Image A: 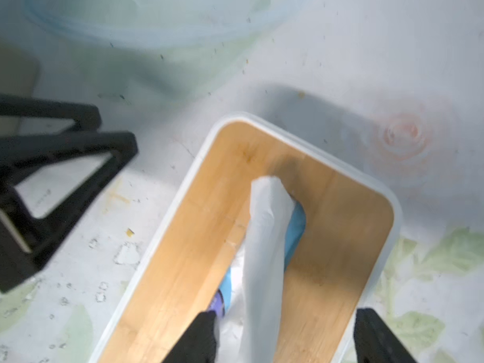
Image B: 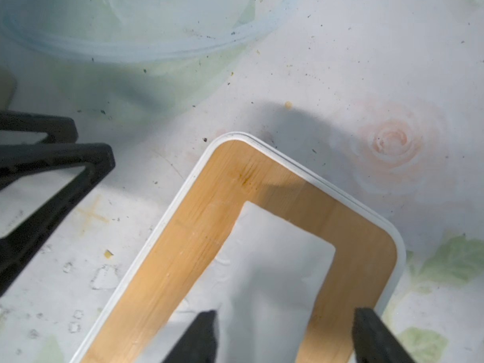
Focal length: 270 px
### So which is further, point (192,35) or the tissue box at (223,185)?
point (192,35)

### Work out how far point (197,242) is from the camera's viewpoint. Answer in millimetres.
153

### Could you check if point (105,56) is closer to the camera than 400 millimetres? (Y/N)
Y

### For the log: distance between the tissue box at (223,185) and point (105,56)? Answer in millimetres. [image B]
189

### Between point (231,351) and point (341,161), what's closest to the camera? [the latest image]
point (231,351)

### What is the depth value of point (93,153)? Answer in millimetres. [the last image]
159

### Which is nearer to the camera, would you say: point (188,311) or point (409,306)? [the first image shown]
point (188,311)

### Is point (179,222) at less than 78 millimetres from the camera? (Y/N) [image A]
N

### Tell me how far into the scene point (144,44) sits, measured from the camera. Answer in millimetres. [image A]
259

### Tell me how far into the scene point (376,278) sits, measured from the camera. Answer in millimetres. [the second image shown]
133

